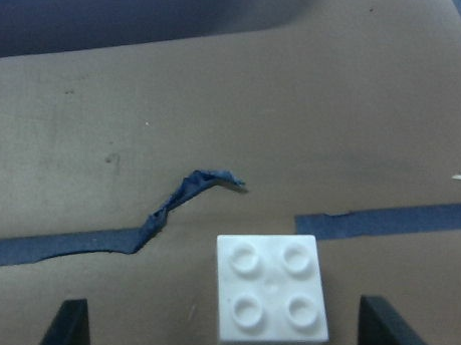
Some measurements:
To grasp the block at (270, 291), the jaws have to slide right.
